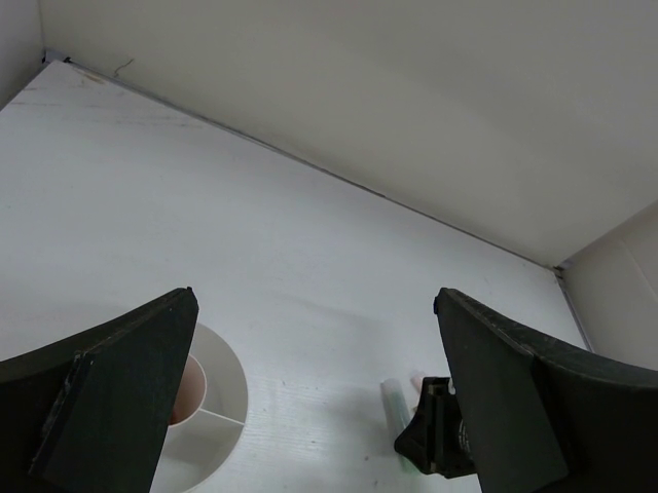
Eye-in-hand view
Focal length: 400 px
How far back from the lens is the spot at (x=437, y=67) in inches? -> 24.5in.
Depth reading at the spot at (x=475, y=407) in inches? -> 4.4in.
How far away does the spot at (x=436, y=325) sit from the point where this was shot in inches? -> 26.0in.
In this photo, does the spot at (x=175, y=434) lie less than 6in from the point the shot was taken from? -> No.
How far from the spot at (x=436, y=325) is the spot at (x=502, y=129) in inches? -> 14.2in.
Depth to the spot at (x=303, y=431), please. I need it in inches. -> 17.7in.
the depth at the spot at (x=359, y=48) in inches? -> 23.8in.
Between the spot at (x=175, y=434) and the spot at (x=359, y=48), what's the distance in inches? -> 22.1in.
